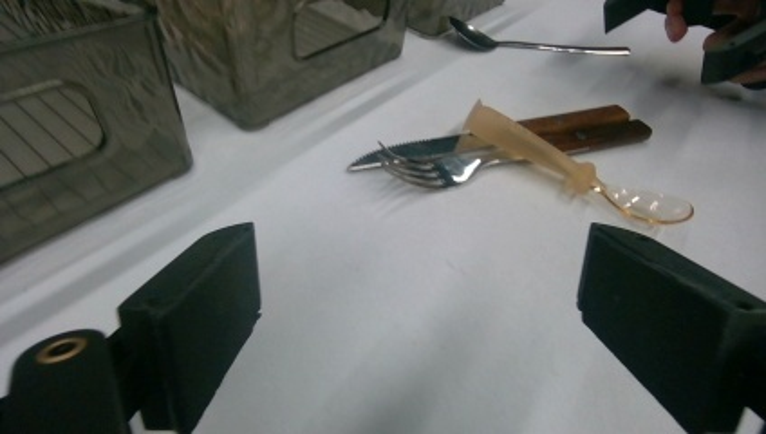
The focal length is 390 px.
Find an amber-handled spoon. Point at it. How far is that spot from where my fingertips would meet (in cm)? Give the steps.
Where the fingertips would meet: pixel (416, 243), depth ≈ 11.4 cm
Amber-handled spoon: pixel (658, 208), depth ≈ 21.5 cm
Ahead = object depth − fingertip depth = 21.5 − 11.4 = 10.1 cm
Right of the fingertips ≈ 14.3 cm
Down from the fingertips ≈ -1.2 cm
Distance = √(ahead² + right² + down²) = √(10.1² + 14.3² + (-1.2)²) = 17.5 cm
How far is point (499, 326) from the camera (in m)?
0.162
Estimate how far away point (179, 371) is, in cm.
6.0
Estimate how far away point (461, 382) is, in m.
0.145
